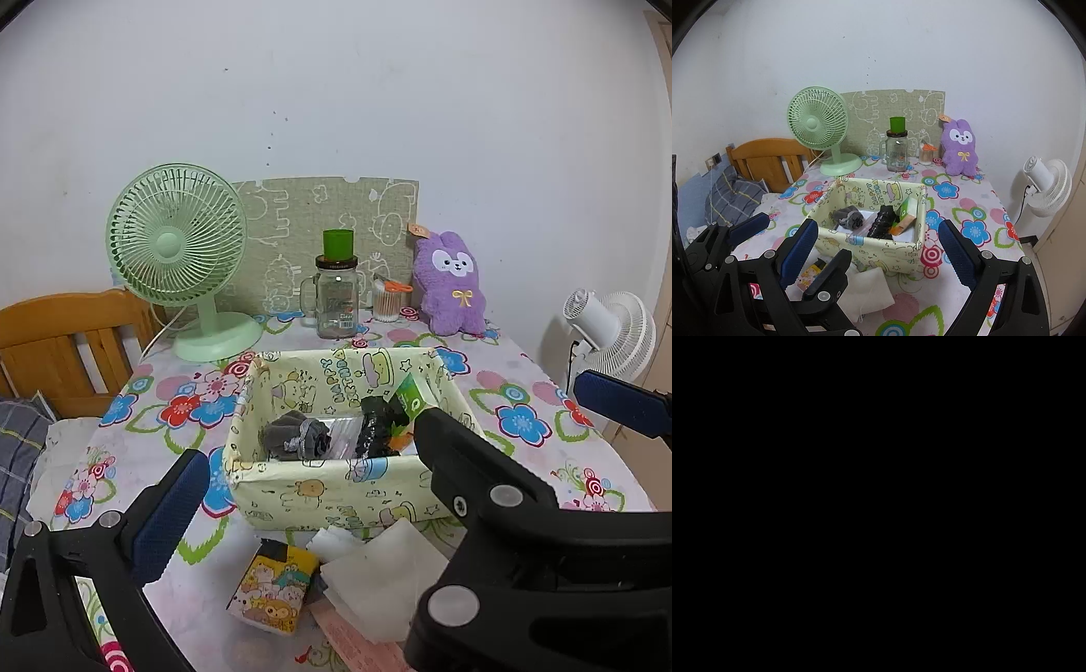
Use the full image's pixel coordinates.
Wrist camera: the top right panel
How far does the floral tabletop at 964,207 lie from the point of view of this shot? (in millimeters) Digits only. 377
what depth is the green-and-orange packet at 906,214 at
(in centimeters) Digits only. 27
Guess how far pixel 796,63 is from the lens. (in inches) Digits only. 21
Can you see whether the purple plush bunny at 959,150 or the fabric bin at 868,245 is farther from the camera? purple plush bunny
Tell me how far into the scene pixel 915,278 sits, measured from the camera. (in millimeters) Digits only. 235
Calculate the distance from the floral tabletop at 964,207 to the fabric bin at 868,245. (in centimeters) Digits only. 30
